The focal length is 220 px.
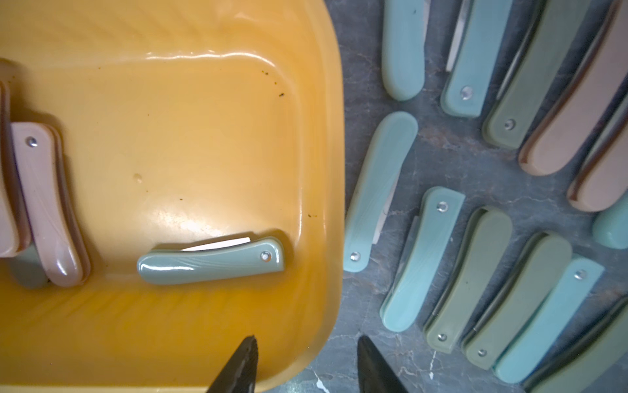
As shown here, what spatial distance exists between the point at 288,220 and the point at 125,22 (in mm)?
135

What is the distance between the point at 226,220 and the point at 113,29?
115mm

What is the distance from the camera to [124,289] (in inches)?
5.80

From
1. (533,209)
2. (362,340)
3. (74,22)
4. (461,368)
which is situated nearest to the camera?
(362,340)

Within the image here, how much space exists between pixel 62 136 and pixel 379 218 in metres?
0.208

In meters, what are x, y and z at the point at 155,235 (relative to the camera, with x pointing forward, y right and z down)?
(0.148, -0.102, 0.025)

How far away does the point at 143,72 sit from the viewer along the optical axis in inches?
5.08

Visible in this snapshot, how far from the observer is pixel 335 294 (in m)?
0.083

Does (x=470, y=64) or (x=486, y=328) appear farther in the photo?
(x=486, y=328)

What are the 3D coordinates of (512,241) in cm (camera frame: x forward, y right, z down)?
(15.0, 13.9, 2.9)

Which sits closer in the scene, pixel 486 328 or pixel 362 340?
pixel 362 340

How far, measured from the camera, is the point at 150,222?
14.6cm

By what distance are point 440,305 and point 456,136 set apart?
11.0 centimetres

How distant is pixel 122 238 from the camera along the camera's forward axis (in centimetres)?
14.9

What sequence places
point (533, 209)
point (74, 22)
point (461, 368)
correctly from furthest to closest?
point (461, 368)
point (533, 209)
point (74, 22)

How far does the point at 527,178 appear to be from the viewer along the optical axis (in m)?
0.141

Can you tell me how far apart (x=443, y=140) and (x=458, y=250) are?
71 millimetres

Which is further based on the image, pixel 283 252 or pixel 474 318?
pixel 474 318

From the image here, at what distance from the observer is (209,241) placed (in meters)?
0.148

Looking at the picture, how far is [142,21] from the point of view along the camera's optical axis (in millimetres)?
117

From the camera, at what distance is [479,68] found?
0.121 meters

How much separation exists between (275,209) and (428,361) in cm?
16.5

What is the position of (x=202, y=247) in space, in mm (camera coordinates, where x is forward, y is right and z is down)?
(147, -70, 32)
